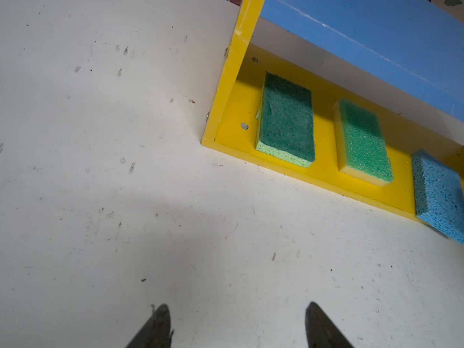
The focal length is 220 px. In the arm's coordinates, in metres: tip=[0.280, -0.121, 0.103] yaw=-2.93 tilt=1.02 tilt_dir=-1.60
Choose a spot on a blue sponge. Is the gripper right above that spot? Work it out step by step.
Blue sponge: pixel (439, 195)
Spot straight below the gripper: (195, 314)
Offset right in the picture ≈ 0.326 m
Offset up in the picture ≈ 0.137 m
Picture right, in the arm's axes = (cos(yaw), sin(yaw)) = (cos(-2.93), sin(-2.93)) = (-0.978, -0.210)
Picture up, in the arm's axes = (-sin(yaw), cos(yaw)) = (0.210, -0.978)
Move = offset right * picture right + offset up * picture up = 0.326 * (-0.978, -0.210) + 0.137 * (0.210, -0.978) = (-0.290, -0.202) m
New position = tip + move = (0.280, -0.121) + (-0.290, -0.202) = (-0.010, -0.323) m
Distance to move = sqrt((-0.290)^2 + (-0.202)^2) = 0.353 m
Lined up (within 0.02 m)? 0.353 >= 0.02, so no
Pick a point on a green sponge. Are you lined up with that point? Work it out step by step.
Green sponge: pixel (286, 110)
Spot straight below the gripper: (195, 314)
Offset right in the picture ≈ 0.088 m
Offset up in the picture ≈ 0.206 m
Picture right, in the arm's axes = (cos(yaw), sin(yaw)) = (cos(-2.93), sin(-2.93)) = (-0.978, -0.210)
Picture up, in the arm's axes = (-sin(yaw), cos(yaw)) = (0.210, -0.978)
Move = offset right * picture right + offset up * picture up = 0.088 * (-0.978, -0.210) + 0.206 * (0.210, -0.978) = (-0.043, -0.220) m
New position = tip + move = (0.280, -0.121) + (-0.043, -0.220) = (0.237, -0.341) m
Distance to move = sqrt((-0.043)^2 + (-0.220)^2) = 0.224 m
Lined up (within 0.02 m)? 0.224 >= 0.02, so no
